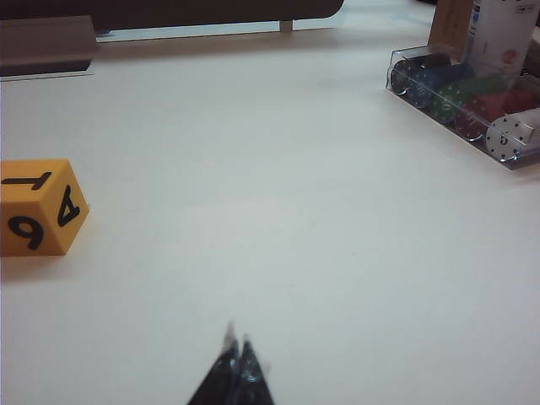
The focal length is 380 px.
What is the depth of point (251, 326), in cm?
22.9
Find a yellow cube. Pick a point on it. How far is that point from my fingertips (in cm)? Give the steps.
Where the fingertips would meet: pixel (239, 350), depth ≈ 9.6 cm
Yellow cube: pixel (44, 204), depth ≈ 25.2 cm
Ahead = object depth - fingertip depth = 25.2 - 9.6 = 15.6 cm
Right of the fingertips ≈ -14.2 cm
Down from the fingertips ≈ -3.5 cm
Distance = sqrt(ahead^2 + right^2 + down^2) = sqrt(15.6^2 + (-14.2)^2 + (-3.5)^2) = 21.4 cm
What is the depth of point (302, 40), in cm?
66.7
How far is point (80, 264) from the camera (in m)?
0.27
